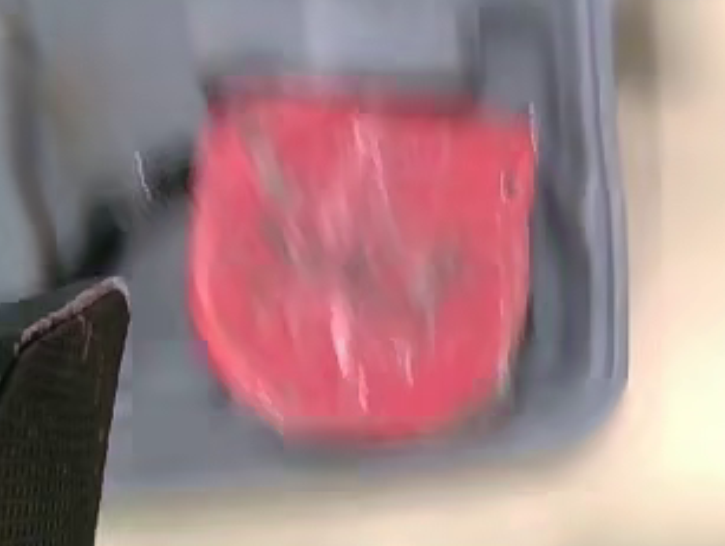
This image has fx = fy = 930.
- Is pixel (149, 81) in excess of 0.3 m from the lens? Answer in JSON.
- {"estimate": false}
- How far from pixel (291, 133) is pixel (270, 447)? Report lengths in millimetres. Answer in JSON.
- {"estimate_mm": 54}
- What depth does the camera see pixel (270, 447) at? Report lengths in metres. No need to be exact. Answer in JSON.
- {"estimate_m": 0.16}
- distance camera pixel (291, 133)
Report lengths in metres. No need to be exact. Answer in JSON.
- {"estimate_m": 0.15}
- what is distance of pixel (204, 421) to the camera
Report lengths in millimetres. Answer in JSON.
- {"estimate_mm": 163}
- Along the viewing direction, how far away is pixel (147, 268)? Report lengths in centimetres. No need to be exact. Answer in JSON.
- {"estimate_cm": 16}
